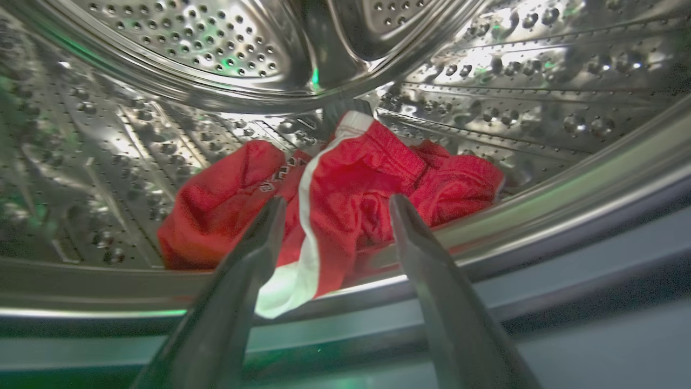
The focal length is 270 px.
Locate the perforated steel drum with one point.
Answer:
(216,43)

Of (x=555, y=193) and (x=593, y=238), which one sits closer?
(x=593, y=238)

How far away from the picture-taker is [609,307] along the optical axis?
0.085 meters

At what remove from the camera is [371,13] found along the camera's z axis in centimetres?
30.1

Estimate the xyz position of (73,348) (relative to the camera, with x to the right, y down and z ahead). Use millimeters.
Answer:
(-105, 63, 96)

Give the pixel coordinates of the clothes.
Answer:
(367, 173)

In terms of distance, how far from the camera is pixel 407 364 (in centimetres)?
11.0

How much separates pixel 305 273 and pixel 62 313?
9.8 centimetres

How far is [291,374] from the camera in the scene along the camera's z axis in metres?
0.114

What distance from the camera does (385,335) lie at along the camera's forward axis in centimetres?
11.9

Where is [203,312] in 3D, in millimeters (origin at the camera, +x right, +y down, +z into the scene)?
(-32, 29, 60)

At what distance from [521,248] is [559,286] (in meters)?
0.019

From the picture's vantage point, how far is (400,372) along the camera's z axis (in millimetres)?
109

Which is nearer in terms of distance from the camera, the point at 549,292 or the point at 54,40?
the point at 549,292

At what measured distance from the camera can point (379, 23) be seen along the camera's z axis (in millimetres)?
310

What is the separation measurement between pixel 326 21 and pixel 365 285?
0.295m

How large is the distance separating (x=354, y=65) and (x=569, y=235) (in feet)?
1.007

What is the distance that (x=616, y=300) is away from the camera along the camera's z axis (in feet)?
0.279

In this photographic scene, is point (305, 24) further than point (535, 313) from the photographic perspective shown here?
Yes
